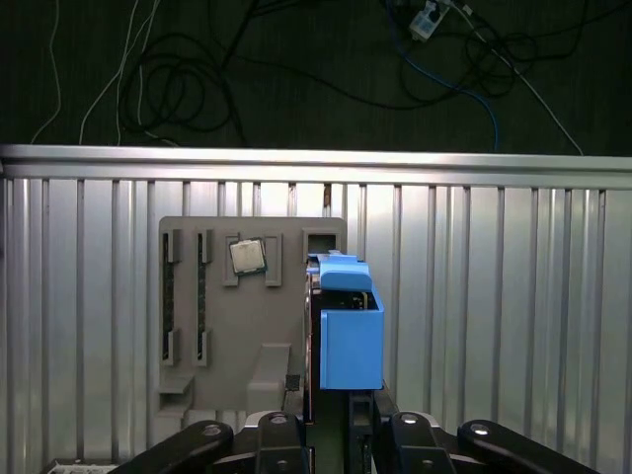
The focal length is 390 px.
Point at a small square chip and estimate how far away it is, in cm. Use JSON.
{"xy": [247, 252], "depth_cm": 42.4}
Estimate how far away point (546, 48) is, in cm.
128.8
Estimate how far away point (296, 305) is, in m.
0.437
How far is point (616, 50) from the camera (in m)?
1.291
